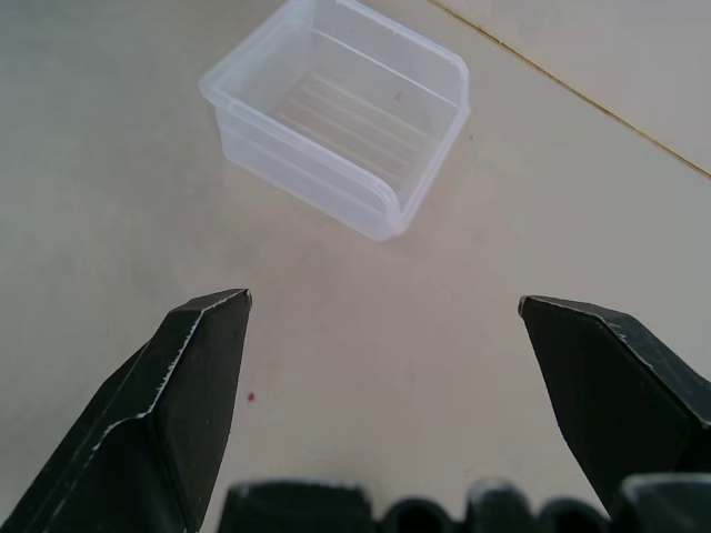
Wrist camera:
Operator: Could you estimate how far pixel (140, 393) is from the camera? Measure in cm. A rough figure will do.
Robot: 6 cm
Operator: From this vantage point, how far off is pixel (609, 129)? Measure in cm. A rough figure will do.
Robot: 33 cm
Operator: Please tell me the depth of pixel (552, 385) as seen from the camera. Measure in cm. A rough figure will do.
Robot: 9 cm
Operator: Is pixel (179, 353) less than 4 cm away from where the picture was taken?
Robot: no
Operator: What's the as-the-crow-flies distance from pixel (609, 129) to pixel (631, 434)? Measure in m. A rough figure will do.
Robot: 0.34 m
